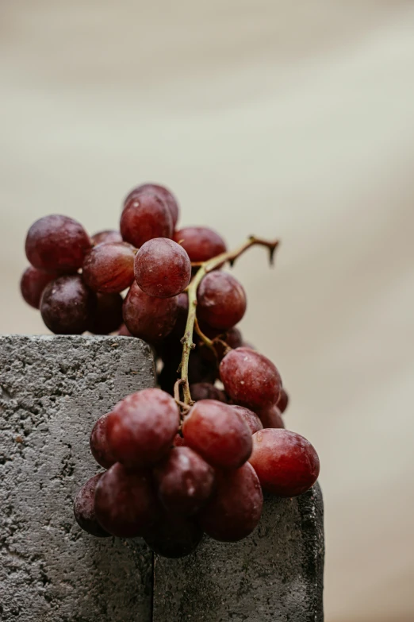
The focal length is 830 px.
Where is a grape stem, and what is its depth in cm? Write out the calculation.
Position in the image: (192, 307)
Edge pixels: (176, 399), (251, 236)
Span in pixels = sqrt((251 - 176)**2 + (399 - 236)**2) = 179 px
Real span ~ 6.6 cm
Depth = focal length * real span / span in pixels = 830 * 6.6 / 179 = 30.6 cm
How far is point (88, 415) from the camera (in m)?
0.276
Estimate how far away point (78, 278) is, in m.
0.296
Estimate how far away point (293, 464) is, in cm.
25.0
